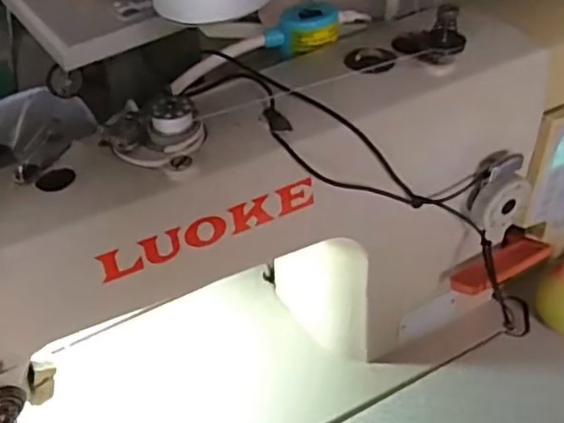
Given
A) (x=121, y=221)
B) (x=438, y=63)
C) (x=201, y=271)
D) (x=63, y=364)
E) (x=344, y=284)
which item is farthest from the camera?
(x=63, y=364)

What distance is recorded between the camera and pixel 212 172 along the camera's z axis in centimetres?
33.1

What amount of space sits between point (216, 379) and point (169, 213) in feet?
0.79

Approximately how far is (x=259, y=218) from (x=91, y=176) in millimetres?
94

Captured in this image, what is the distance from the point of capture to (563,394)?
468mm

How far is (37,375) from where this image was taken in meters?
0.35

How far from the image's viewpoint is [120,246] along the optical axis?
1.042ft

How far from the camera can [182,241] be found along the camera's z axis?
0.33 m

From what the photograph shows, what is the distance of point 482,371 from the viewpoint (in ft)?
1.61

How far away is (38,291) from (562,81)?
0.40 meters

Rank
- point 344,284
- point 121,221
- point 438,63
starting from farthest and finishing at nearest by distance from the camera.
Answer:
point 344,284 > point 438,63 > point 121,221

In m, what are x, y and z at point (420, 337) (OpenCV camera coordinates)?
(0.106, 0.099, 0.500)

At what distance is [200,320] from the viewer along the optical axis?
0.54 metres

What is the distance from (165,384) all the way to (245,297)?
0.10 metres

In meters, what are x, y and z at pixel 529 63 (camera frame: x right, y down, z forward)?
(0.146, -0.087, 0.410)

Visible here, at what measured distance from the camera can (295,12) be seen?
0.45 metres

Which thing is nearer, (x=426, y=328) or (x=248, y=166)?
(x=248, y=166)

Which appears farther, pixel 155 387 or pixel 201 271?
pixel 155 387

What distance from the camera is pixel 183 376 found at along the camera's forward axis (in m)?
0.52

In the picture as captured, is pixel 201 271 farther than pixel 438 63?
No

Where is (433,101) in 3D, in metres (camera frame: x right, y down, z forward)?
(0.085, -0.062, 0.384)

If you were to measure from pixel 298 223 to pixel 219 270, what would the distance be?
54 mm

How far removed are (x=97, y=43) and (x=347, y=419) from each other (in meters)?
0.79
